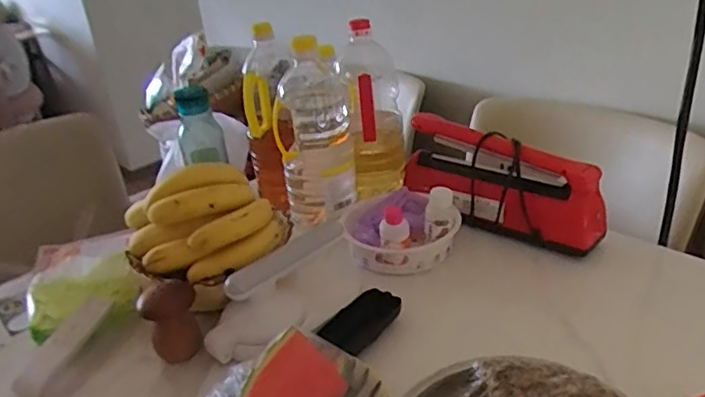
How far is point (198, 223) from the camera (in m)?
0.665
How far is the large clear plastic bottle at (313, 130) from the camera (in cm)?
81.1
